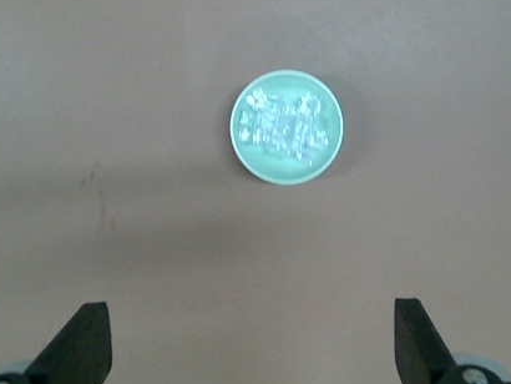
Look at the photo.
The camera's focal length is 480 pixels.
the depth at the pale green bowl at pixel [277, 167]?
60.1 centimeters
is it lined up with the pale green bowl at pixel [277, 167] within 4.9 centimeters or not
Yes
